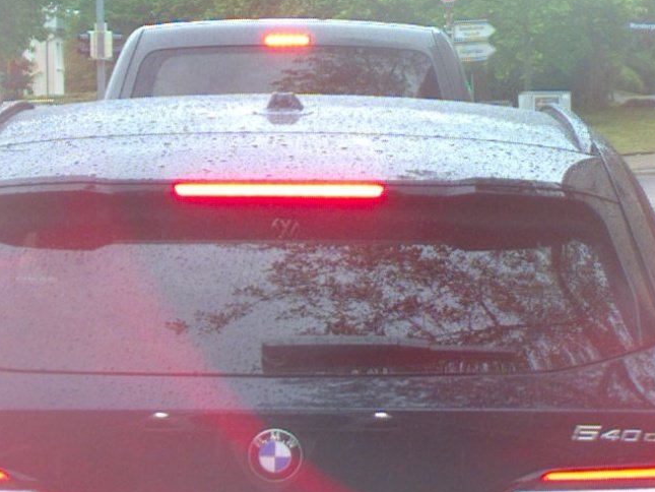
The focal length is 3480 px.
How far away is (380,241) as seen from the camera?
533 cm

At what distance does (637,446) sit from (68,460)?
0.88m

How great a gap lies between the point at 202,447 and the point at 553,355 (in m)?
0.55

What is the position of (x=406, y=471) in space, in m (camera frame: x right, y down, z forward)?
(0.12, 0.34, 5.30)

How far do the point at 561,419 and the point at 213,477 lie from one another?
0.55 m

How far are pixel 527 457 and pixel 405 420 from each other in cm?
20

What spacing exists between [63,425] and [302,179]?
0.53 meters

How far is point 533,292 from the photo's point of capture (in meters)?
5.34

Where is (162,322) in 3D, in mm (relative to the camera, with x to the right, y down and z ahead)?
(-250, 116, 5323)

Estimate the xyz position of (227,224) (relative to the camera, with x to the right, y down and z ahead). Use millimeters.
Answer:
(-158, -34, 5514)

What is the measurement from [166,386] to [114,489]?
0.17 m

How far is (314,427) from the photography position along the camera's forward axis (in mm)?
5283

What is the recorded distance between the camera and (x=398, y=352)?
210 inches

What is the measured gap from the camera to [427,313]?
5322 millimetres

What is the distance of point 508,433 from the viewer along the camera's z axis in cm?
533

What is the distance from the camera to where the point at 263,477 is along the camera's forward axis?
5.30m

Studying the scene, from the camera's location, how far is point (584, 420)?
5317 mm

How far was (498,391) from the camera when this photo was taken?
529 cm
